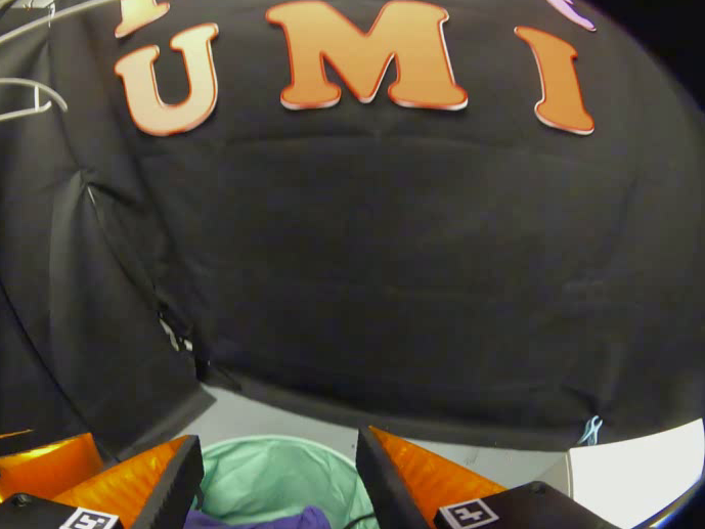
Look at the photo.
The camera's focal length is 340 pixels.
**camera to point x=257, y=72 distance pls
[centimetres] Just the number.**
53.1

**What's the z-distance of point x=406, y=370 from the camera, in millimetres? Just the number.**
739

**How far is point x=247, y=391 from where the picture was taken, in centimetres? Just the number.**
86.1

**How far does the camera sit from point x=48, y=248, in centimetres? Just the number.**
56.5

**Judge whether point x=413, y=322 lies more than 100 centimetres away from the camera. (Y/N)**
N.

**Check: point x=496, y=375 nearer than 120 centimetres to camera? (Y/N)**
Y.

